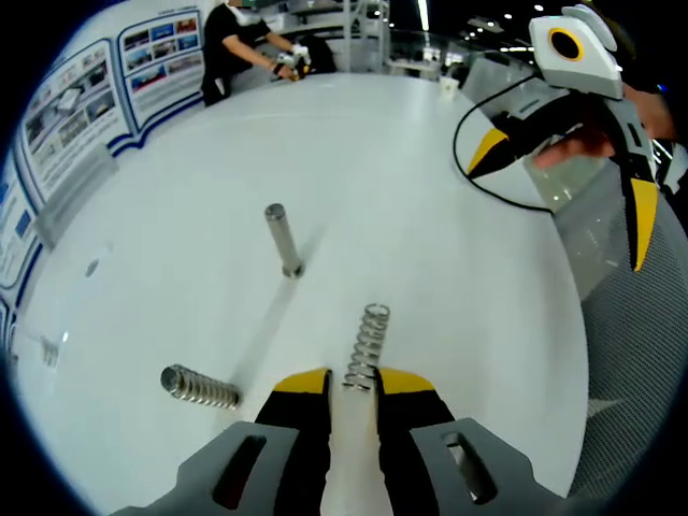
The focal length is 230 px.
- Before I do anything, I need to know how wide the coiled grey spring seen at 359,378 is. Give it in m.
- Around 0.017 m, I'd say.
